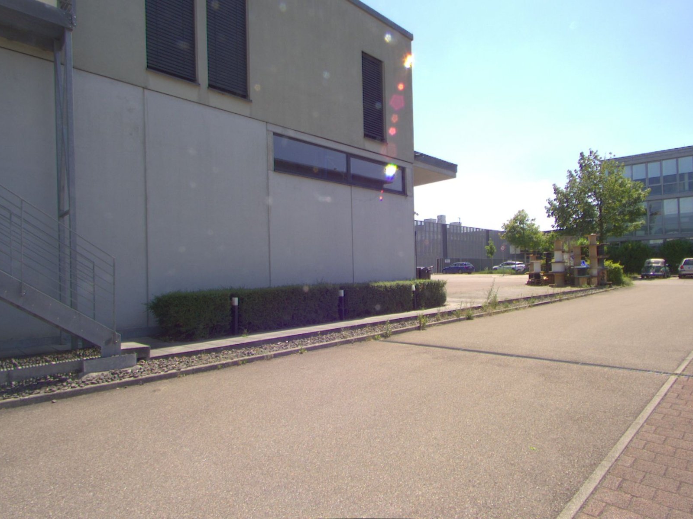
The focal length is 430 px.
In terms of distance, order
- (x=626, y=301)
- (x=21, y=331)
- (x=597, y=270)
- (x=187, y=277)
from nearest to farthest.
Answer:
1. (x=21, y=331)
2. (x=187, y=277)
3. (x=626, y=301)
4. (x=597, y=270)

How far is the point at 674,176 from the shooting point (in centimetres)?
4398

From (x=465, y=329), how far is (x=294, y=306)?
408 centimetres

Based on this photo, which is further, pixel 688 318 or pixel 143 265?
pixel 688 318

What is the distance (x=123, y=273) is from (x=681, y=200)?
46.6 metres

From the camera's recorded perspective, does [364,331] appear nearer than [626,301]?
Yes

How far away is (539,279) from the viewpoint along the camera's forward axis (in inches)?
997

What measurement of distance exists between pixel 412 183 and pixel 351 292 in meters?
5.69

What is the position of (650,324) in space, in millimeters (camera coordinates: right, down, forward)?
(7155, 1474, 9684)

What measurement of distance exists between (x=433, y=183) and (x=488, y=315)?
23.2ft

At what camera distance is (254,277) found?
10.4 m

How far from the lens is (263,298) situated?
9.04m

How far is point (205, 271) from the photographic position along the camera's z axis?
9.52 meters

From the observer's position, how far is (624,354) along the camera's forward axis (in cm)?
654

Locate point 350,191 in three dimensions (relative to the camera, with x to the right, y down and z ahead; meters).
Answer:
(0.13, -1.93, 12.68)

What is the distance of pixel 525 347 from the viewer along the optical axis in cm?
750

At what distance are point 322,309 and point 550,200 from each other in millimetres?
33969

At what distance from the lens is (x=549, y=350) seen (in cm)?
720

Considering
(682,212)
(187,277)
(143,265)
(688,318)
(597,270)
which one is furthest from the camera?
(682,212)

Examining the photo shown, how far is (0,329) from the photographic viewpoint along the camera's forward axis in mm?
7075

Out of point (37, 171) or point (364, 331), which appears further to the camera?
point (364, 331)

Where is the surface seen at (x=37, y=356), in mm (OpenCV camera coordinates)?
(-4345, 1322, 6166)

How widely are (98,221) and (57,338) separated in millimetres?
2125
